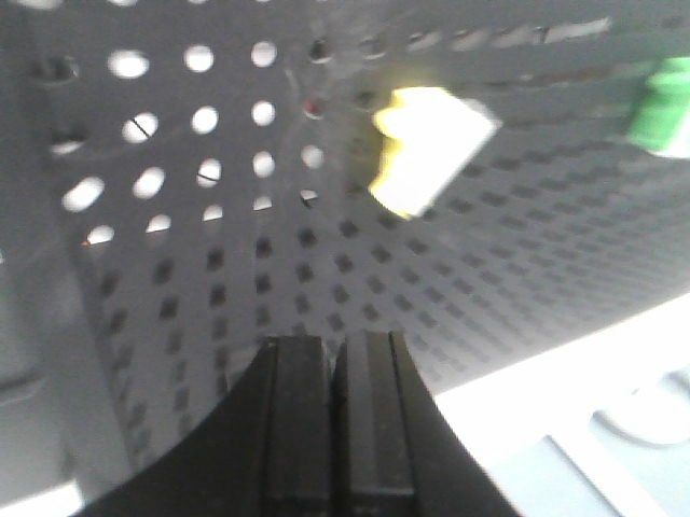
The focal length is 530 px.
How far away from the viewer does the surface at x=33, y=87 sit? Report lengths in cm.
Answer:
Depth: 12 cm.
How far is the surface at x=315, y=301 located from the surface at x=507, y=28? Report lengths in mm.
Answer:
It comes to 118 mm.
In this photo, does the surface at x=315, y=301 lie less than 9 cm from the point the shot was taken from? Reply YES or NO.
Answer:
NO
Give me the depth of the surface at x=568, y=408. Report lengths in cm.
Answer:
It's 33 cm away.
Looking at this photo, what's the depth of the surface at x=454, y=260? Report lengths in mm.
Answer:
Estimated at 231 mm.
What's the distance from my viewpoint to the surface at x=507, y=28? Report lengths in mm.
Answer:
Around 176 mm.
